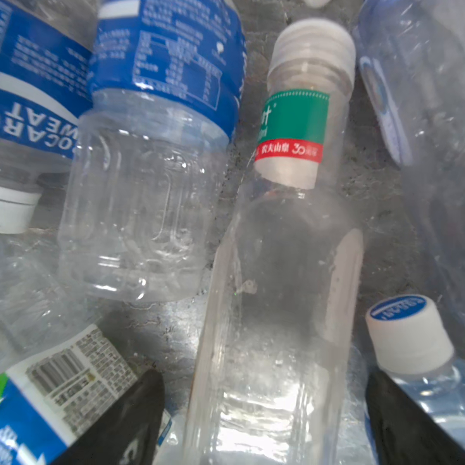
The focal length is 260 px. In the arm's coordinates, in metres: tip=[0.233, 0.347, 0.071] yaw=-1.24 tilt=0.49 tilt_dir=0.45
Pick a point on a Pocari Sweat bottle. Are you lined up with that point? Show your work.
Pocari Sweat bottle: at (170, 47)
Spot straight below the gripper: (263, 379)
Error right in the picture: about -0.032 m
Error up in the picture: about 0.113 m
Picture right, in the arm's axes = (cos(yaw), sin(yaw)) = (cos(-1.24), sin(-1.24)) = (0.325, -0.946)
Picture up, in the arm's axes = (-sin(yaw), cos(yaw)) = (0.946, 0.325)
Move = error right * picture right + error up * picture up = -0.032 * (0.325, -0.946) + 0.113 * (0.946, 0.325) = (0.096, 0.067) m
Goal = tip + move = (0.233, 0.347) + (0.096, 0.067) = (0.329, 0.414) m
Distance to move = sqrt(0.096^2 + 0.067^2) = 0.117 m
Lined up (within 0.02 m)? 0.117 >= 0.02, so no
